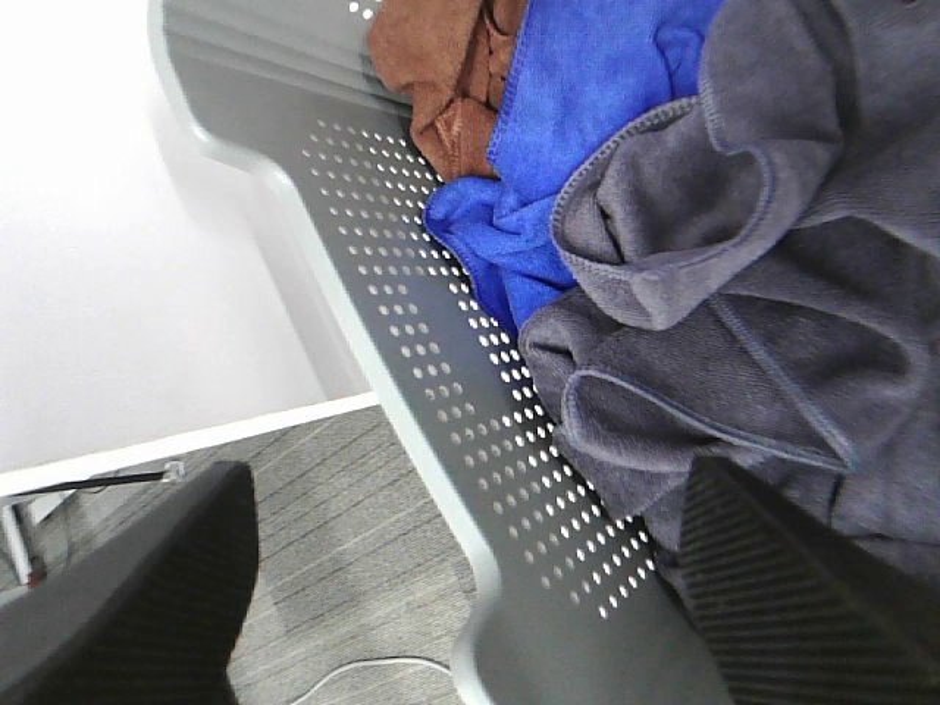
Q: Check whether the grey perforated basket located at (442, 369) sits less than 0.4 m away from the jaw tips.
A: Yes
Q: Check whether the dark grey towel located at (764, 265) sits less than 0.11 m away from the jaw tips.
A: No
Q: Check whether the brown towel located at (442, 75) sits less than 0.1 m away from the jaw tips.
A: No
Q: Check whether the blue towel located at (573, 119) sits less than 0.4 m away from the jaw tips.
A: Yes
